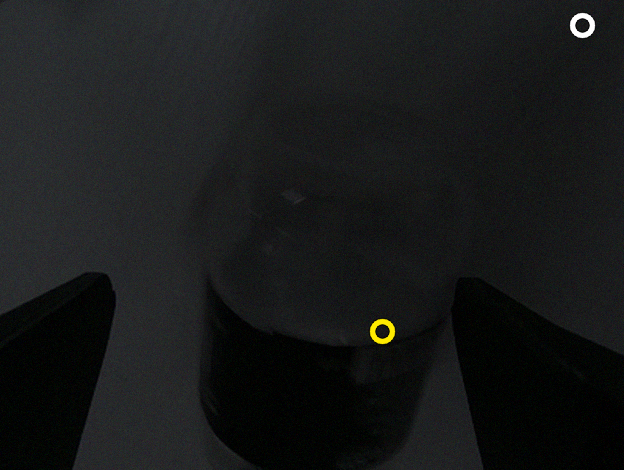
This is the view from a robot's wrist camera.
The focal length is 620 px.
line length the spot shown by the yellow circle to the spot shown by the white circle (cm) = 8.6
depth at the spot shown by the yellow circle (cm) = 14.0
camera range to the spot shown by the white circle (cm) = 14.5
